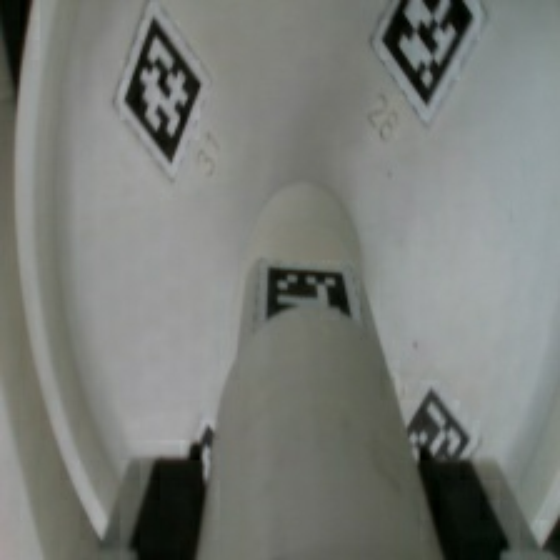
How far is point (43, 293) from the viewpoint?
0.504ft

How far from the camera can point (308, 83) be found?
138 mm

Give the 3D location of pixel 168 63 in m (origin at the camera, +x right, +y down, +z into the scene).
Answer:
(-0.041, -0.043, 0.141)

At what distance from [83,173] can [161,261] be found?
34mm

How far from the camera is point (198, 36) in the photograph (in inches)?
5.44

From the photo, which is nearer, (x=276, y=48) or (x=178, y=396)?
(x=276, y=48)

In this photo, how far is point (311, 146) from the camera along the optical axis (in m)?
0.142

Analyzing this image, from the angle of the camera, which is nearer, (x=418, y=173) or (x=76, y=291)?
(x=418, y=173)

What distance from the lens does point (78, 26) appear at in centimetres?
14.0

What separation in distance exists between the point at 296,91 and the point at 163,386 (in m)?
0.088

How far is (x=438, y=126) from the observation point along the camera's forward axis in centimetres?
13.6

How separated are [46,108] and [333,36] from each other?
0.342 ft

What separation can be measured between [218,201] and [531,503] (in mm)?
137

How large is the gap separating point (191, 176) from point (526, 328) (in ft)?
0.420

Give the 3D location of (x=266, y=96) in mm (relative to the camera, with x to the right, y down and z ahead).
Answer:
(-6, -36, 140)

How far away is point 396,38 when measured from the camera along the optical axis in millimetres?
132

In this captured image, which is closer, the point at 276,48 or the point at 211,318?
the point at 276,48

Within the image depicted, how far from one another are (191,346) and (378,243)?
0.079 m

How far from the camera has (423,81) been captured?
133 mm

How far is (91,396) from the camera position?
0.168 metres

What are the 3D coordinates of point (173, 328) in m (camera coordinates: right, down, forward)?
(-0.045, 0.012, 0.162)
